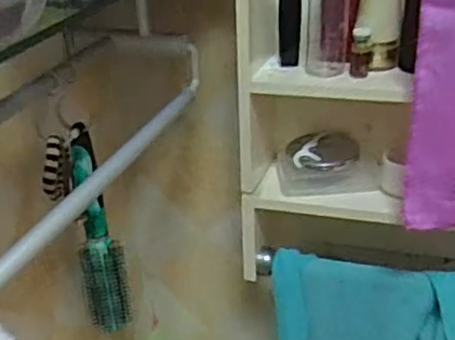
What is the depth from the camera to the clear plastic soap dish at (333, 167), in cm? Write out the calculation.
Edges: (277, 174), (376, 167)
Physical span across the line of sight: about 9.5 cm
Apparent span = sqrt((376 - 277)^2 + (174 - 167)^2) = 99 px
Focal length: about 640 px
Depth = focal length * physical span / apparent span = 640 * 9.5 / 99 = 61.4 cm
